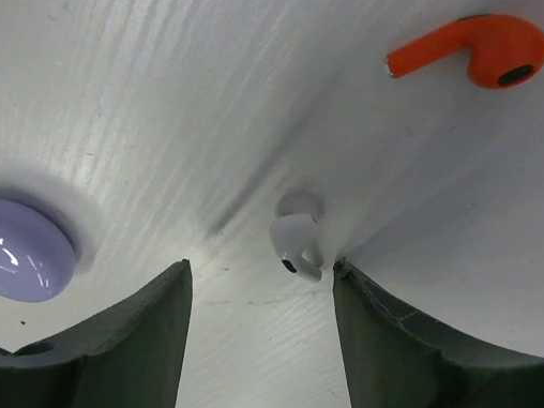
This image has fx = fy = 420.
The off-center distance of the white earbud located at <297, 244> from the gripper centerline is 1 centimetre right.
